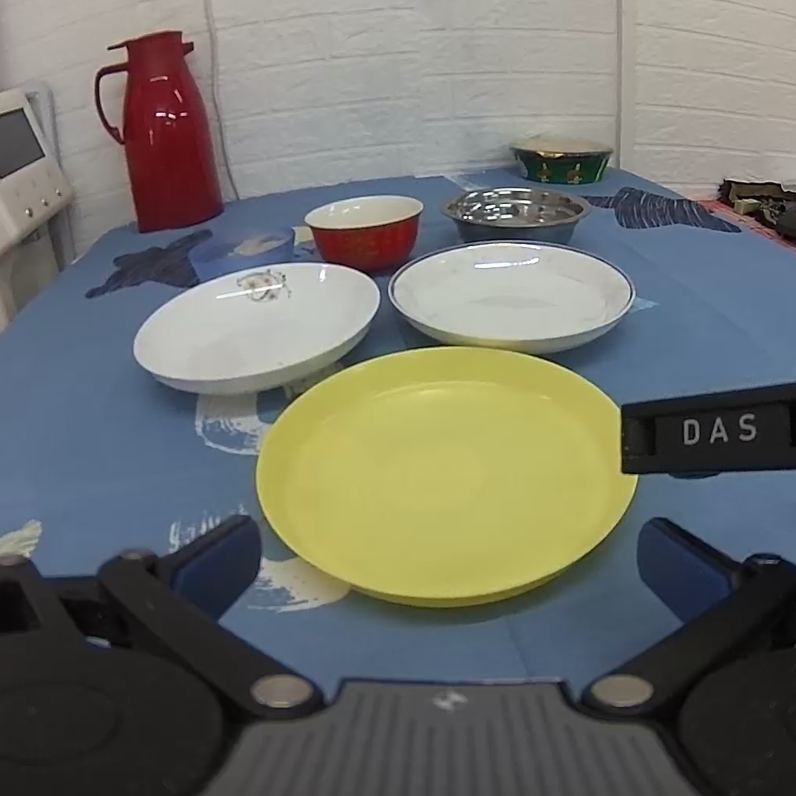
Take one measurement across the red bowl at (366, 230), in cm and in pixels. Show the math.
Actual size ≈ 9.4 cm
Opposite edges: (311, 234), (417, 234)
Size in pixels = 417 - 311 = 106 px
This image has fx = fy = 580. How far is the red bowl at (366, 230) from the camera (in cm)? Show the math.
Depth = focal length × actual size / size in pixels = 580 × 9.4 / 106 = 51.4 cm
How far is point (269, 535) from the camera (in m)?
0.255
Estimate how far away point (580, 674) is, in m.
0.189
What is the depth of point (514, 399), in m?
0.335
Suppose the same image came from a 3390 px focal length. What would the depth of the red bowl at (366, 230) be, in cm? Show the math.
Depth = focal length × actual size / size in pixels = 3390 × 9.4 / 106 = 300.6 cm
